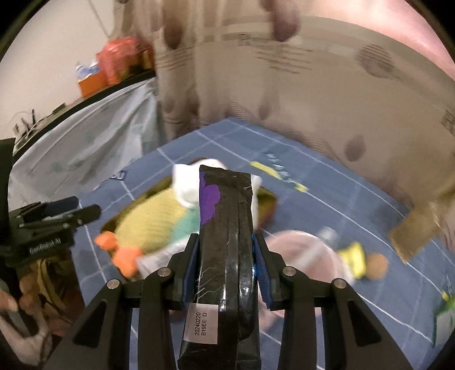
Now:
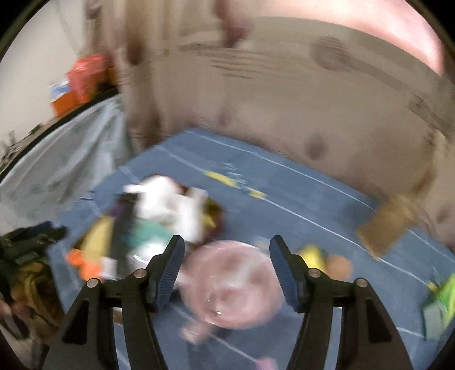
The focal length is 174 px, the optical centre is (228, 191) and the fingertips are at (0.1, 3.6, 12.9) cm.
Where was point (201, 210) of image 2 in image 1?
[255, 196]
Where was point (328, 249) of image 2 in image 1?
[367, 248]
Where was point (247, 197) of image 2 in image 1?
[291, 190]
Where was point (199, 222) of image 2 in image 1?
[255, 208]
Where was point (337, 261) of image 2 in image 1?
[377, 260]
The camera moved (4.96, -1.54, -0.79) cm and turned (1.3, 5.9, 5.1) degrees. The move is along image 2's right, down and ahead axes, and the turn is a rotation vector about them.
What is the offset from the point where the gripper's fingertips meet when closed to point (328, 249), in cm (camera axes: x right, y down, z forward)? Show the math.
In image 1: (367, 248)
Lens distortion: too large to triangulate
Estimated depth ≈ 24.6 cm
Right of the camera ≈ 16.7 cm
Down from the camera ≈ 9.7 cm
Offset = (right, down, depth) − fingertips = (16.7, 9.7, 24.6) − (0.1, 3.6, 12.9) = (16.6, 6.1, 11.7) cm
If I closed now, would that point be between the fingertips? no
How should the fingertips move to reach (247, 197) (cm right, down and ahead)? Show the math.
In image 1: (291, 190)
Lens distortion: too large to triangulate
Estimated depth ≈ 33.5 cm
Right of the camera ≈ 3.7 cm
Down from the camera ≈ 1.3 cm
Offset = (right, down, depth) − fingertips = (3.7, 1.3, 33.5) − (0.1, 3.6, 12.9) = (3.6, -2.3, 20.6) cm
If I closed now, would that point be between the fingertips? no
